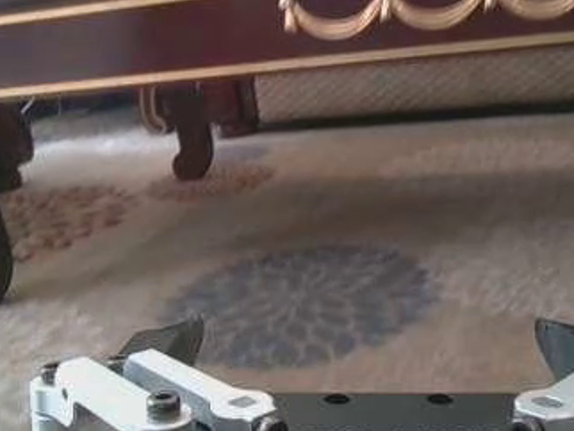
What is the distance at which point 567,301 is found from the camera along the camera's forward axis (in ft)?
2.627

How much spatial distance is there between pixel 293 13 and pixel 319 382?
39.5 cm

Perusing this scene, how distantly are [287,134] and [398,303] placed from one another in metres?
1.199

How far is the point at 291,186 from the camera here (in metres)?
1.482

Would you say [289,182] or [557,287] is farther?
[289,182]

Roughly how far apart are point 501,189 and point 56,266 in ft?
2.582

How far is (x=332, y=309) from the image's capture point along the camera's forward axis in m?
0.885

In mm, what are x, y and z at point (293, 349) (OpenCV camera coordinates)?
(8, 151, 798)

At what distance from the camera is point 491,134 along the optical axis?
166.9 centimetres

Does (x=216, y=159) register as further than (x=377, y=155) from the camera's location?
Yes

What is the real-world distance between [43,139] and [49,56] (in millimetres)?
1738

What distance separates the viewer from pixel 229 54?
2.615 ft

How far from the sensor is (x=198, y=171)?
166.8cm

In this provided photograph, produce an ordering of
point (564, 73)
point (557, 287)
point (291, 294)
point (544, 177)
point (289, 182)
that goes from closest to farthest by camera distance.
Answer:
point (557, 287) → point (291, 294) → point (544, 177) → point (289, 182) → point (564, 73)

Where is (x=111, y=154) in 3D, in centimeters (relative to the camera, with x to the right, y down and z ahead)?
(-51.6, -18.4, 209.1)

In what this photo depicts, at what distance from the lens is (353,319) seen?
33.18 inches

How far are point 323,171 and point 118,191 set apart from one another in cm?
48.0

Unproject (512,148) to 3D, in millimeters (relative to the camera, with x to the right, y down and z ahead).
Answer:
(506, -150, 1526)

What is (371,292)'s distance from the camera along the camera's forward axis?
2.977ft

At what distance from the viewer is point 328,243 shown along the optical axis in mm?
1109

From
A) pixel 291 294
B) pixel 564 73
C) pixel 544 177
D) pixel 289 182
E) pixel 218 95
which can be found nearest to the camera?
pixel 291 294

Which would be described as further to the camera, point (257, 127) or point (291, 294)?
point (257, 127)

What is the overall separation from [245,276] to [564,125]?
1.030 m
